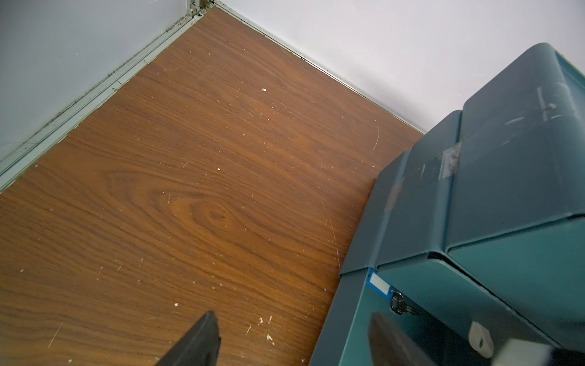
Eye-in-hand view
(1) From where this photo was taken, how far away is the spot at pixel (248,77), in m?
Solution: 0.38 metres
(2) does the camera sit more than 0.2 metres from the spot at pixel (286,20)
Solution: yes
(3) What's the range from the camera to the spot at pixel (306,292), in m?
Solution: 0.26 metres
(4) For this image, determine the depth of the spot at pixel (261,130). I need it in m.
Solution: 0.34 metres
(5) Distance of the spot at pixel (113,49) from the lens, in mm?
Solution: 292 millimetres
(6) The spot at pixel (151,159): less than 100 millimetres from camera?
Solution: no
